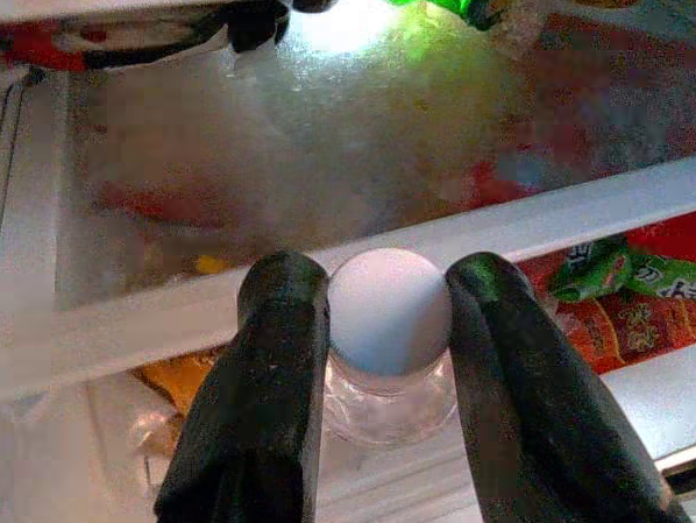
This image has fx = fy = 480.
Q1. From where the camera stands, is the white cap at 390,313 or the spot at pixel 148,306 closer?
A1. the white cap at 390,313

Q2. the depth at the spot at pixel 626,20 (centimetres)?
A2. about 37.5 centimetres

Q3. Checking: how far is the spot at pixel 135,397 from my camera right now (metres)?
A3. about 0.340 metres

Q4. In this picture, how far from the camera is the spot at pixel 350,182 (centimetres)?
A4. about 36.2 centimetres

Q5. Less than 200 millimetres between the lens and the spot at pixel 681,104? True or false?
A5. false

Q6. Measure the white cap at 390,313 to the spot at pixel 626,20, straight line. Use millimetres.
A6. about 409 millimetres

